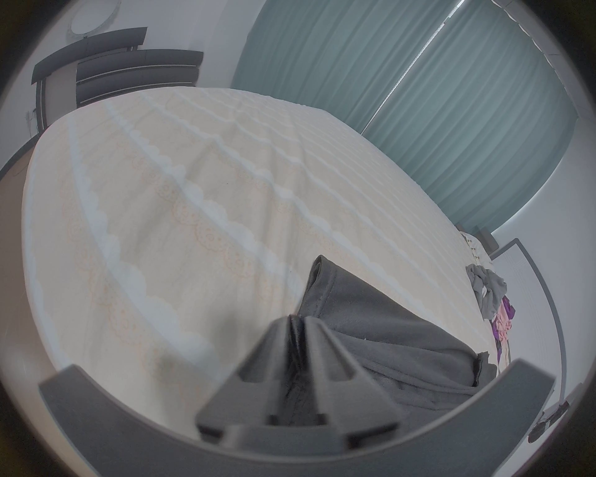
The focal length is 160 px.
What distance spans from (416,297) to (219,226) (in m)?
0.25

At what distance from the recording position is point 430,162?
111.8 cm

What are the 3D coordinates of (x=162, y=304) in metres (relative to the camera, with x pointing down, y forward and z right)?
(0.037, 0.070, -0.076)

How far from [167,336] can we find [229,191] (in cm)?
12.2

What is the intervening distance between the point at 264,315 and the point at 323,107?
1816 mm

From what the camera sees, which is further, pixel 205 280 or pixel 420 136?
pixel 420 136

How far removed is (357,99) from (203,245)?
174.0cm

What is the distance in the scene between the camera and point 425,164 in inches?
45.24

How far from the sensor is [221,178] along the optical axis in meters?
0.14

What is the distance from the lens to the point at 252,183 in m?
0.16

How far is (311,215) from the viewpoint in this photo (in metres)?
0.17

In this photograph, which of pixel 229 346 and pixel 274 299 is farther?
pixel 274 299

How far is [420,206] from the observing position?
514 millimetres

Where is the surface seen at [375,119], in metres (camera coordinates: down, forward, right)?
(-1.074, 1.154, 0.703)

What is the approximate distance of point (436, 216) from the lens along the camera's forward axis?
63.2cm

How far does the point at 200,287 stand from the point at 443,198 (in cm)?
193.6

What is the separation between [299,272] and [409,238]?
0.870 feet

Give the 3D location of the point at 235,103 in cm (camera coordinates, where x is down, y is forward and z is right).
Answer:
(-33.3, 30.7, -15.1)

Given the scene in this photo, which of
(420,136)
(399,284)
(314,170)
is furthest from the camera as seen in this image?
(420,136)

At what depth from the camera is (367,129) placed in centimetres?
124.0

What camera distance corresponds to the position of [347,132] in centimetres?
73.1

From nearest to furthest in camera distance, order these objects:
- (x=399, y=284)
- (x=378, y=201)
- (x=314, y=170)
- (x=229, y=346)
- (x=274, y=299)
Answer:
1. (x=229, y=346)
2. (x=274, y=299)
3. (x=399, y=284)
4. (x=314, y=170)
5. (x=378, y=201)

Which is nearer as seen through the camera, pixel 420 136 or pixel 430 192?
pixel 420 136
